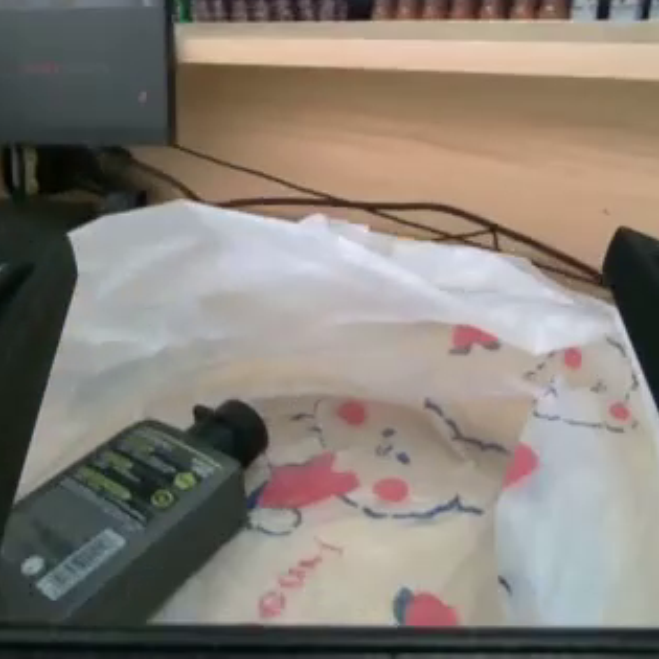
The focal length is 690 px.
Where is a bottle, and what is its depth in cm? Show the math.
Position in the image: (126, 521)
Edges: (83, 456), (177, 587)
Apparent span = √((177 − 83)² + (587 − 456)²) = 161 px
Real span ≈ 6.8 cm
Depth = focal length × real span ÷ apparent span = 690 × 6.8 ÷ 161 = 29.1 cm
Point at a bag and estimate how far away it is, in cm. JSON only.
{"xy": [461, 478], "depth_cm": 32.4}
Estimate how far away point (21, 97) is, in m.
0.55
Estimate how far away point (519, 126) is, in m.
0.50
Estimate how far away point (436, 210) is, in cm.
50.5
